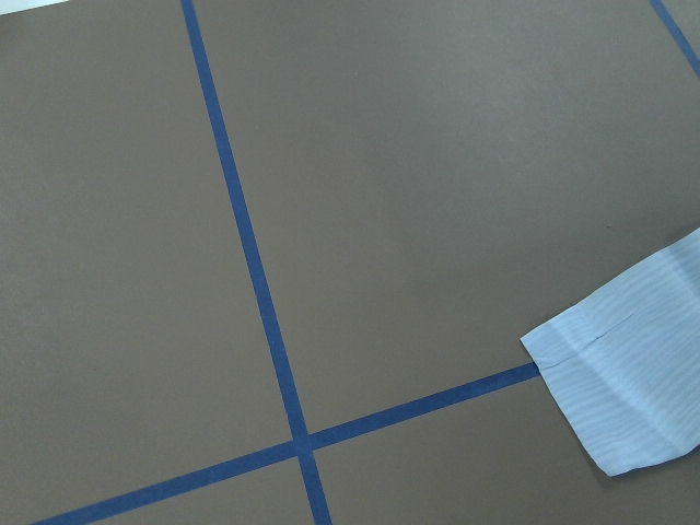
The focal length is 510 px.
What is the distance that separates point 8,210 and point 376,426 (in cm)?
29.8

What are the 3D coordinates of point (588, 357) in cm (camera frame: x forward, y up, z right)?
(34.0, -6.1, 15.9)

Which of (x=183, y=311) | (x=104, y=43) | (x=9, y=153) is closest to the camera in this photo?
(x=183, y=311)

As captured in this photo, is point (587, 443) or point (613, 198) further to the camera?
point (613, 198)

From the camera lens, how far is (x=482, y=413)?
12.97 inches

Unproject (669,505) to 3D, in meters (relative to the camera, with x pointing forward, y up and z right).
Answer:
(0.316, -0.150, 0.200)

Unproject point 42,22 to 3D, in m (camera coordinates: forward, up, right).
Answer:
(0.411, 0.198, -0.251)

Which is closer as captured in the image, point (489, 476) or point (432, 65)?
point (489, 476)

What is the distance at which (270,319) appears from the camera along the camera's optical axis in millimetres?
343

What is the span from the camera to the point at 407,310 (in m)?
0.349

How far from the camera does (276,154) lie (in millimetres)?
382

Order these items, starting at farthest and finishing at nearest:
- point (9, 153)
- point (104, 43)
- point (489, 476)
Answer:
point (104, 43) → point (9, 153) → point (489, 476)

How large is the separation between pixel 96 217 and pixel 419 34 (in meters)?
0.292

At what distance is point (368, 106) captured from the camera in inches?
15.69

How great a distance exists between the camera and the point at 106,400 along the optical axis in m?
0.322

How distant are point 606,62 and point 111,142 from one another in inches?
15.79

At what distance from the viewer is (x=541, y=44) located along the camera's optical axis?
42.5 cm

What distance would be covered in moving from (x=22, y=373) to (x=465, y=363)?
0.287 metres

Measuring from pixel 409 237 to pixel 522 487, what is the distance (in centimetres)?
17.8

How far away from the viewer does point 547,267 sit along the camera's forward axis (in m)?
0.363

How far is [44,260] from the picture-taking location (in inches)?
13.74

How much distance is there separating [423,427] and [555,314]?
0.121m
